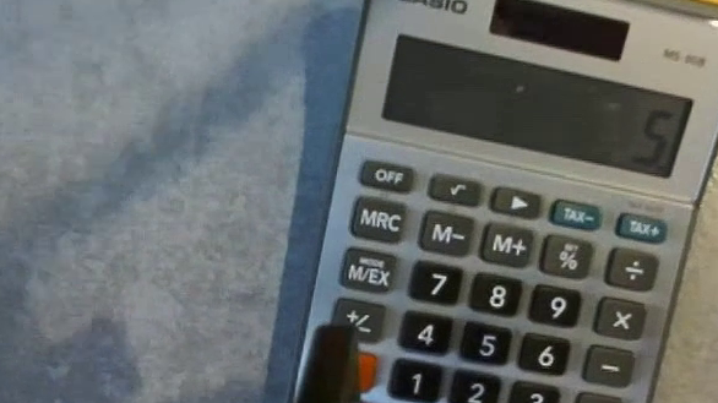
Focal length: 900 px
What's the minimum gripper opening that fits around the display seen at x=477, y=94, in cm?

roughly 2.2 cm

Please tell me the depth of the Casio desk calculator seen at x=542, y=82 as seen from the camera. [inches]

9.5 in, roughly.

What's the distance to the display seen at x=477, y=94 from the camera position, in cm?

It's about 24.1 cm away.

